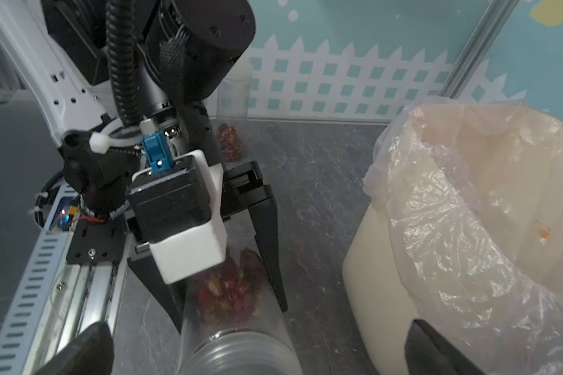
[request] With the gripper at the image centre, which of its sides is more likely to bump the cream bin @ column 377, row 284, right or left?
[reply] right
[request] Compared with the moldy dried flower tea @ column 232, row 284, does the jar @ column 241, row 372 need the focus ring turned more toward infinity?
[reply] no
